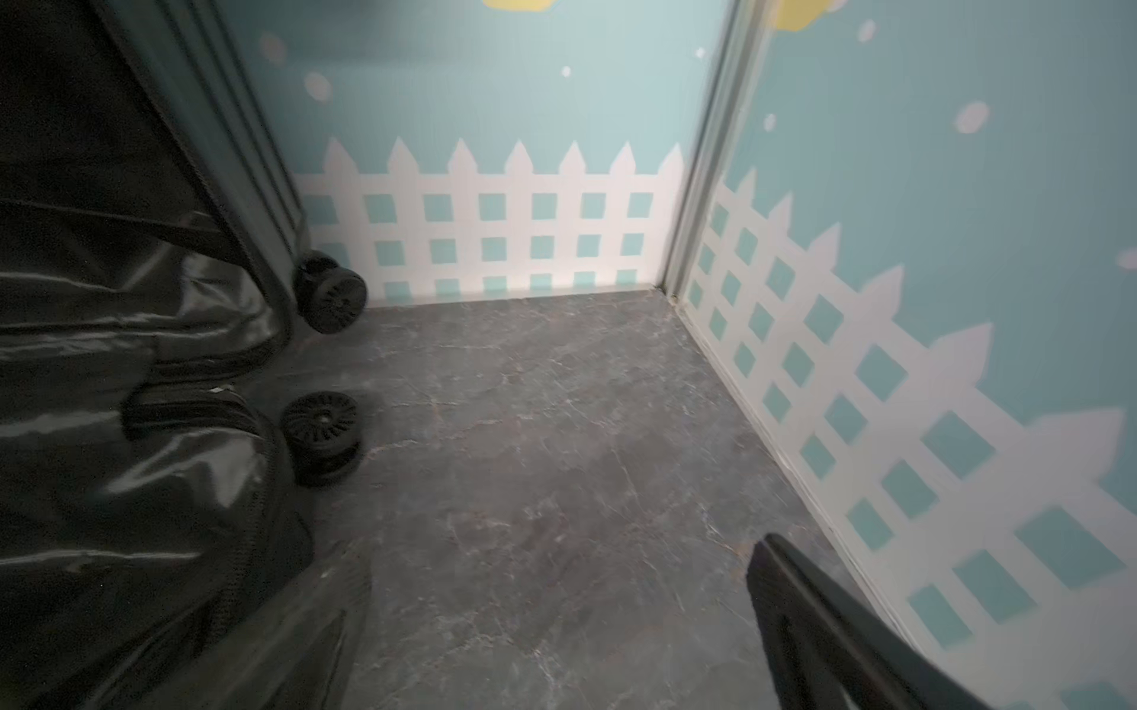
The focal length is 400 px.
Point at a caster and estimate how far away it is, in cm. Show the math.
Pixel: (321, 418)
Edges: (312, 393), (337, 482)
Apparent span = √((337 − 312)² + (482 − 393)²) = 92 px
True span ≈ 6.8 cm
Distance from the camera = focal length × true span / apparent span = 400 × 6.8 / 92 = 29.6 cm
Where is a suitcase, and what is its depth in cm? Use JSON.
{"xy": [160, 267], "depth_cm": 27.0}
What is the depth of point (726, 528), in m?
0.304
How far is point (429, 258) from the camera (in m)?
0.485
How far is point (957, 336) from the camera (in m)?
0.250
